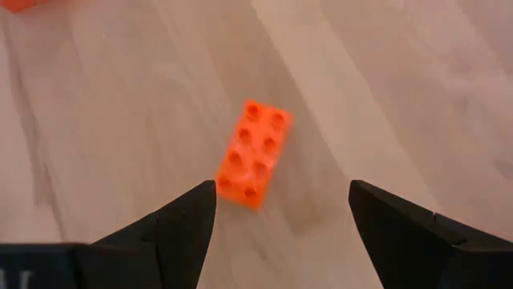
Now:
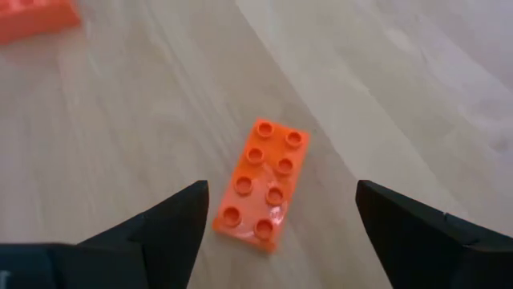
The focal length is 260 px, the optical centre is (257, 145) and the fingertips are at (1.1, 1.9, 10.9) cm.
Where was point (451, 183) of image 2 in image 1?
[410, 139]
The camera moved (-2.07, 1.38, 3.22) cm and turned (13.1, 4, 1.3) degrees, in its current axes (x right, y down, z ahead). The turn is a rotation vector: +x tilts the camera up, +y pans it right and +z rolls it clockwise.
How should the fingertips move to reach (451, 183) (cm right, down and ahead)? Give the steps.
Match in image 1: (410, 139)
Lens distortion: small
With the camera's turn undone = (410, 139) rotated by (-13.1, -4, -1.3) degrees = (390, 195)
Shift in x = 390 - 451 = -61 px
Pixels from centre = 390 - 257 = 133 px
Depth = (focal length · move right - pixels from centre · move ahead) / shift = (260 · (-2.07) - 133 · 3.22) / (-61) = (-538.2 - 428.26) / (-61) = -966.46 / (-61) = 15.8 cm
Right of the camera ≈ 12.0 cm
Down from the camera ≈ 2.3 cm
From the fingertips = (right, down, depth) - fingertips = (12.0, 2.3, 15.8) - (1.1, 1.9, 10.9) = (10.9, 0.4, 4.9) cm
Between the fingers? no
